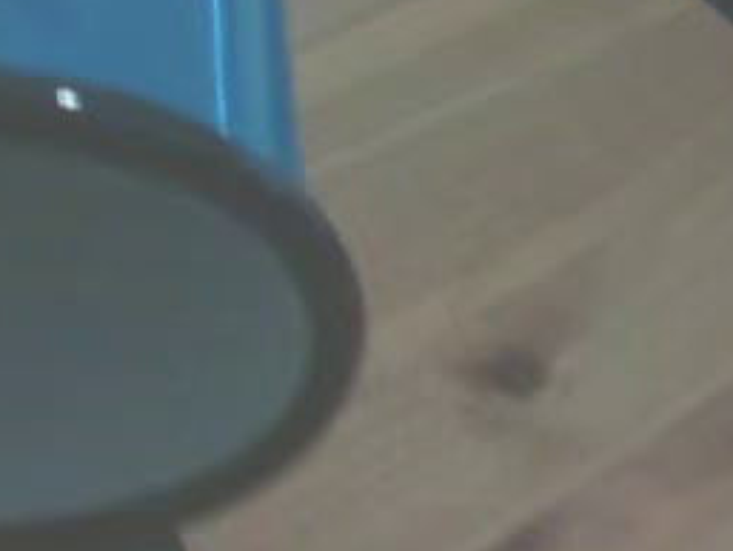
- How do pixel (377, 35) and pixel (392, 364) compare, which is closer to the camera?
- pixel (392, 364)
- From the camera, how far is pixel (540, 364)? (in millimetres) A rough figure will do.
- 390 millimeters
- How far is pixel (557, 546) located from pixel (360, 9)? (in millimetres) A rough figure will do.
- 159 millimeters
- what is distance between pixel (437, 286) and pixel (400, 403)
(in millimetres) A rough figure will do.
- 33 millimeters
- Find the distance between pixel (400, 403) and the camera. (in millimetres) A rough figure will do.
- 381 millimeters
